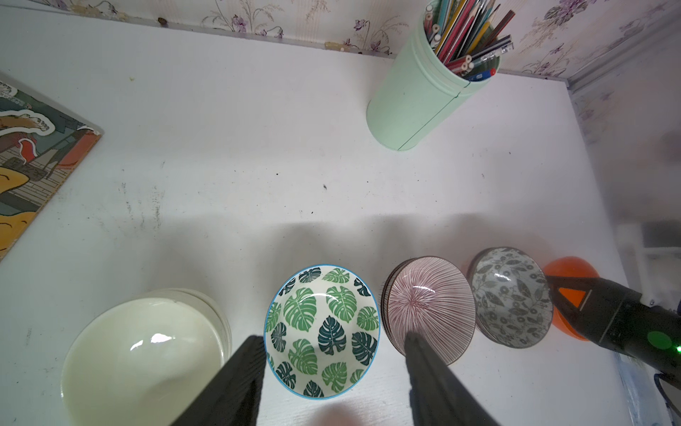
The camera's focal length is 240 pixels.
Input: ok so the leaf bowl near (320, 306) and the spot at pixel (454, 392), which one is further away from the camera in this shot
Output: The leaf bowl near (320, 306).
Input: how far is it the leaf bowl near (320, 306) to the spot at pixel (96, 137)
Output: ~33.2 centimeters.
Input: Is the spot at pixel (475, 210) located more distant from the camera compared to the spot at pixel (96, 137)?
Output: Yep.
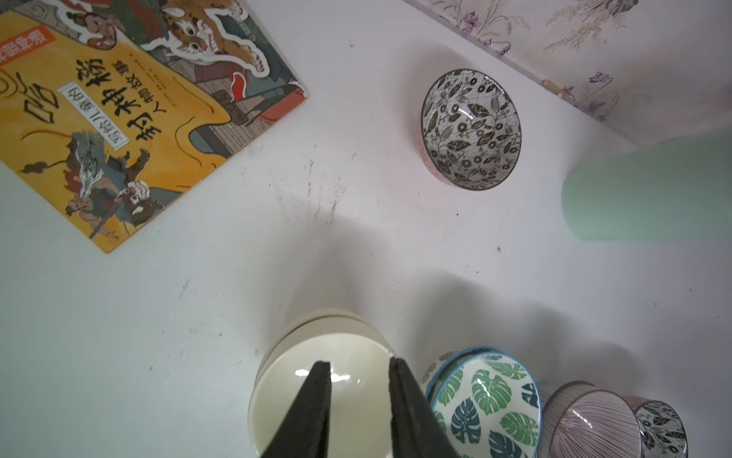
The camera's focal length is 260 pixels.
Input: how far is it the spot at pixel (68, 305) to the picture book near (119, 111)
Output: ~15.9 centimeters.
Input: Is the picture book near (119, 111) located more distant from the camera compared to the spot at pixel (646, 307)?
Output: Nope.
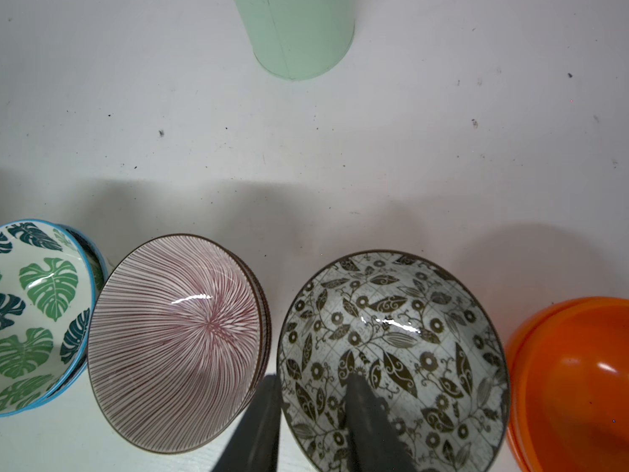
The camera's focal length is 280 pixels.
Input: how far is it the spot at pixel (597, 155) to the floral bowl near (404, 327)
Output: ~20.4 centimeters.
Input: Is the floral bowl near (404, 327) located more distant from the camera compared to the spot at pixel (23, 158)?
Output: Nope.
